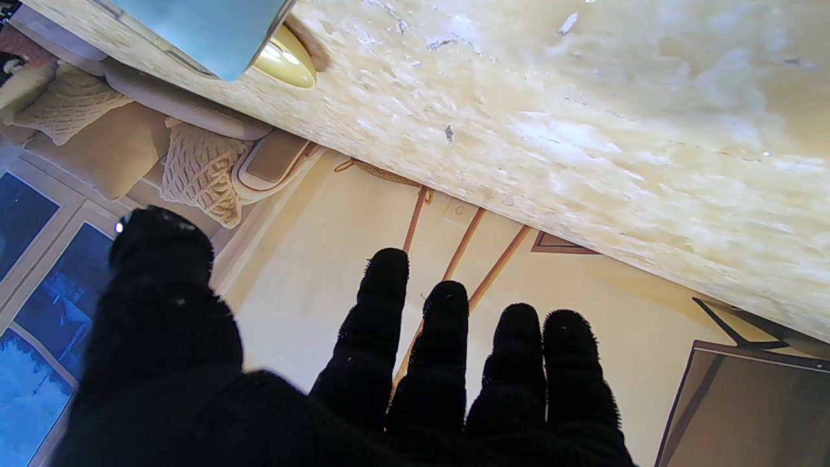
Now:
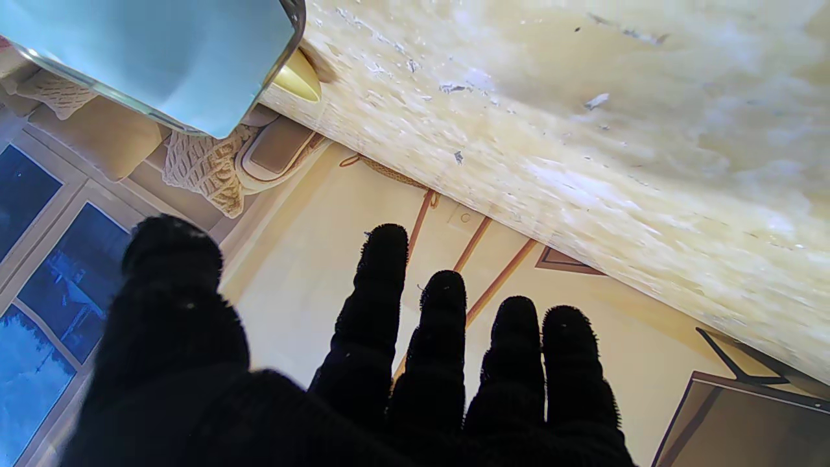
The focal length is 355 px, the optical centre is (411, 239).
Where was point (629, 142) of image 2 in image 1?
[601, 67]
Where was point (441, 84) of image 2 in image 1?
[429, 43]
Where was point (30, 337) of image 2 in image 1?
[27, 360]
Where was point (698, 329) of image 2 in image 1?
[694, 299]
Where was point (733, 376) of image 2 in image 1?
[733, 343]
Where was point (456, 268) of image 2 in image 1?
[454, 262]
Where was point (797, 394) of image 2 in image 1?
[798, 356]
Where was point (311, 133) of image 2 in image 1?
[305, 143]
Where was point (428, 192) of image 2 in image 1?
[422, 189]
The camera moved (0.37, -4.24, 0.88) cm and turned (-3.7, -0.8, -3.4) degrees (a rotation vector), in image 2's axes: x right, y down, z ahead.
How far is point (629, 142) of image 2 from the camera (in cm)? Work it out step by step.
Same point in image 1: (601, 67)
Lens distortion: small
With the camera's turn undone = (601, 67) rotated by (3.7, 0.8, 3.4) degrees = (625, 49)
Parallax in y = 49 − 142 = -93 px
Pixels from centre = 49 − 239 = -190 px
Depth = (focal length × move down − pixels from centre × move ahead) ÷ parallax = (355 × (-4.24) − (-190) × 0.88) ÷ (-93) = (-1505.2 − (-167.2)) ÷ (-93) = -1338 ÷ (-93) = 14.4 cm
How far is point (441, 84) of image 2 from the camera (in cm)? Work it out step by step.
Same point in image 1: (429, 43)
Lens distortion: small
With the camera's turn undone = (429, 43) rotated by (3.7, 0.8, 3.4) degrees = (448, 13)
Parallax in y = 13 − 84 = -71 px
Pixels from centre = 13 − 239 = -226 px
Depth = (focal length × move down − pixels from centre × move ahead) ÷ parallax = (355 × (-4.24) − (-226) × 0.88) ÷ (-71) = (-1505.2 − (-198.88)) ÷ (-71) = -1306.32 ÷ (-71) = 18.4 cm
